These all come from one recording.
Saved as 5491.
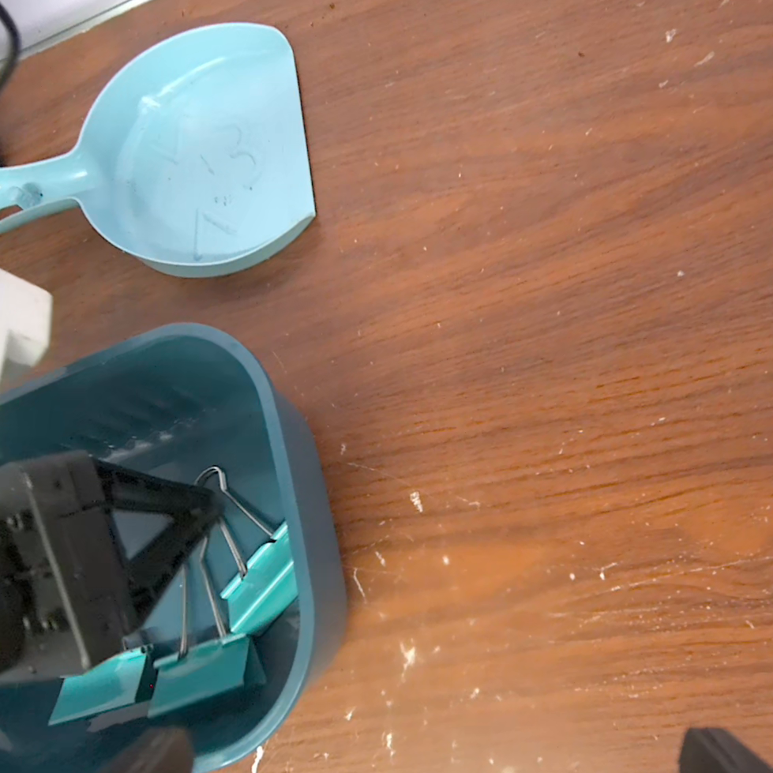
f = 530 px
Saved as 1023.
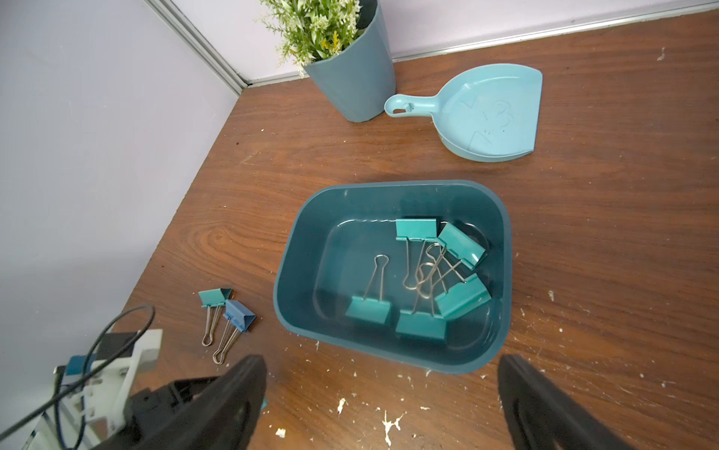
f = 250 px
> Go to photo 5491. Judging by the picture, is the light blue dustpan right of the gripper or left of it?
left
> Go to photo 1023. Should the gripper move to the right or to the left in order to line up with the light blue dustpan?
right
